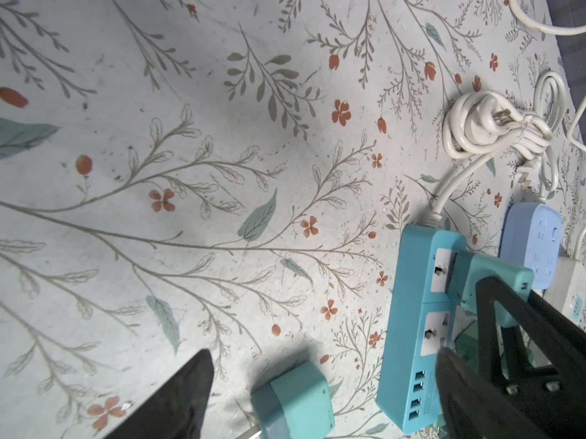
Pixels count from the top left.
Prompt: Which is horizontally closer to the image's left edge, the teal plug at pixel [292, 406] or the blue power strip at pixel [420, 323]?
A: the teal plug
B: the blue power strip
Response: A

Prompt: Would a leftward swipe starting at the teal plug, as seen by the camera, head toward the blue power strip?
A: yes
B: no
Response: B

